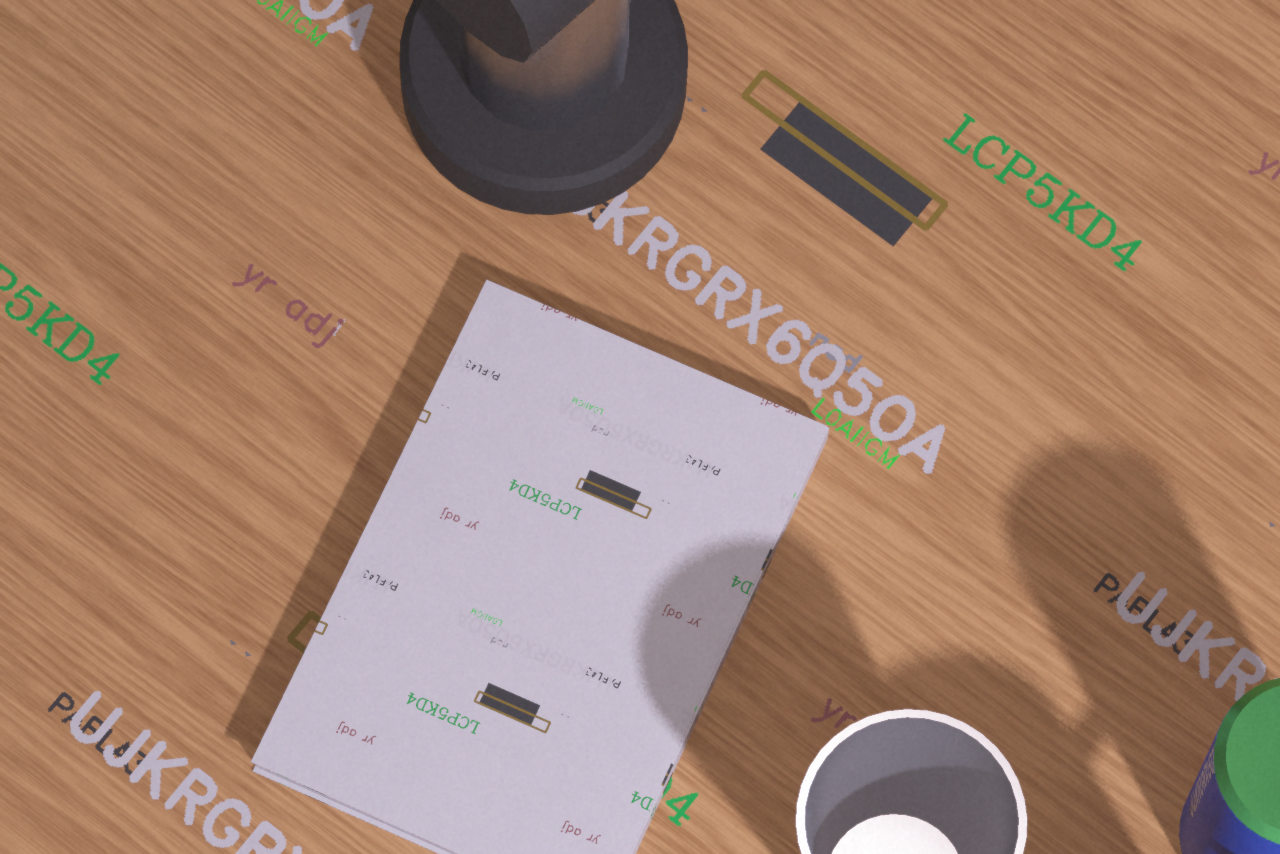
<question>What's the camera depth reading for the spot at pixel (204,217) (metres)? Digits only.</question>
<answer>2.17</answer>
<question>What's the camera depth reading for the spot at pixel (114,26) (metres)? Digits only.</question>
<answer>2.19</answer>
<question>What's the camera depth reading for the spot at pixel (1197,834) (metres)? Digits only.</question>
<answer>2.04</answer>
